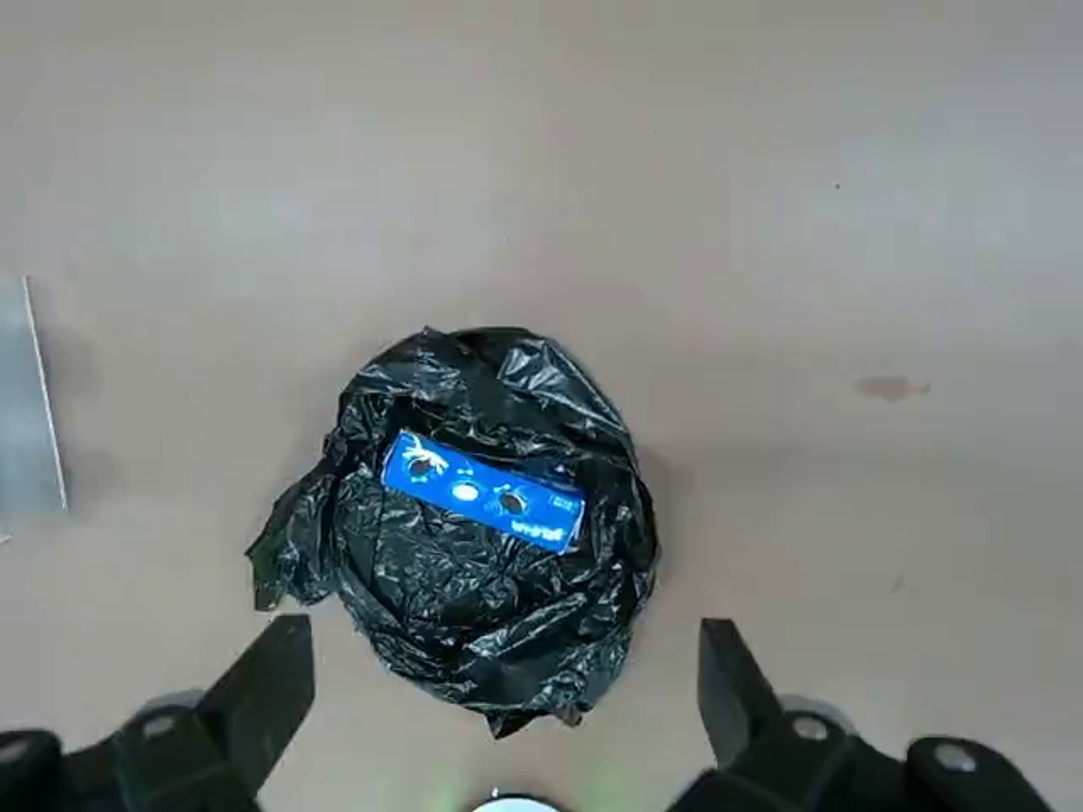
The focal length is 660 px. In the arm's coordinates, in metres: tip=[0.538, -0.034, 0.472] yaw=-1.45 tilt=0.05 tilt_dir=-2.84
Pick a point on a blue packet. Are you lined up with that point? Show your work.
Blue packet: at (484, 491)
Spot straight below the gripper: (539, 388)
Error right in the image ≈ -0.048 m
Error up in the image ≈ -0.089 m
Image right, in the arm's axes = (cos(yaw), sin(yaw)) = (cos(-1.45), sin(-1.45)) = (0.121, -0.993)
Image up, in the arm's axes = (-sin(yaw), cos(yaw)) = (0.993, 0.121)
Move = error right × image right + error up × image up = -0.048 × (0.121, -0.993) + (-0.089) × (0.993, 0.121) = (-0.094, 0.037) m
Target = tip + move = (0.538, -0.034) + (-0.094, 0.037) = (0.444, 0.003) m
Length of the move = √((-0.094)² + 0.037²) = 0.101 m
Lined up (within 0.02 m)? 0.101 ≥ 0.02, so no
